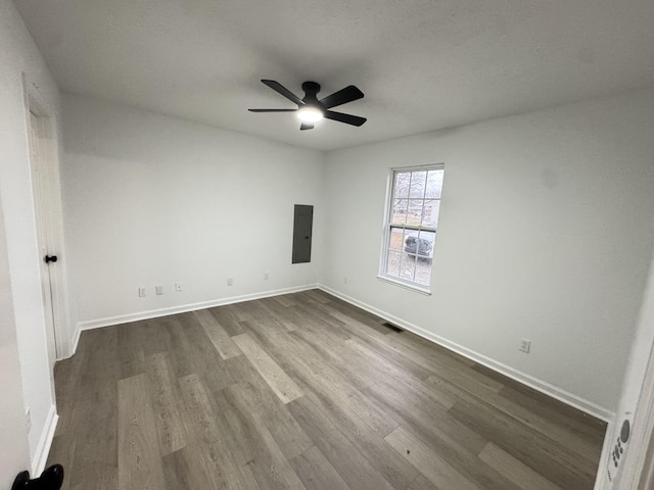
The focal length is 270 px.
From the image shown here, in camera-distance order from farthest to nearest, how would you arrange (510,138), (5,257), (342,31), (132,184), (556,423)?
(132,184)
(510,138)
(556,423)
(342,31)
(5,257)

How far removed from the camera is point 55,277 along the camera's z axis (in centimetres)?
236

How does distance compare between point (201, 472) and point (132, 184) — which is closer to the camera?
point (201, 472)

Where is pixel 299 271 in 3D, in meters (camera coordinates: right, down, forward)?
(-0.48, 0.46, 4.74)

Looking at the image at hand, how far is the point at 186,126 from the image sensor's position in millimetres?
3303

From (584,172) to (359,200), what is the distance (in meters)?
2.52

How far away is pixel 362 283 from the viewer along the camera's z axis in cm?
412

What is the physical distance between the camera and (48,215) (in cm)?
227

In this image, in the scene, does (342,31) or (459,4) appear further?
(342,31)

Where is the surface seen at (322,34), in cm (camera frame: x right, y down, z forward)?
(-3, -123, 155)

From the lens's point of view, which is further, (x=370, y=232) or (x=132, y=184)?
(x=370, y=232)

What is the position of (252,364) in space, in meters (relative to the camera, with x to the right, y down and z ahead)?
(-0.70, 1.13, 2.51)

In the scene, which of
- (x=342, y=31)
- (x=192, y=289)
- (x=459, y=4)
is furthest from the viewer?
(x=192, y=289)

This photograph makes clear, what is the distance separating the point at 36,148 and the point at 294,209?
2955 millimetres

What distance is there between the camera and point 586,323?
2168 mm

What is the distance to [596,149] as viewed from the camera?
2084mm

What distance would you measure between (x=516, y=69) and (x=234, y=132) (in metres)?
3.19

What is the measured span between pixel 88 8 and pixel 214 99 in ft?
3.77

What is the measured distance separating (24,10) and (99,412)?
251cm

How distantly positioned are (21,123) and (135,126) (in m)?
1.71

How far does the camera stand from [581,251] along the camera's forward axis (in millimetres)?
2174

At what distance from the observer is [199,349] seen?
2.71m

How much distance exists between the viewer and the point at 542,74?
179 centimetres
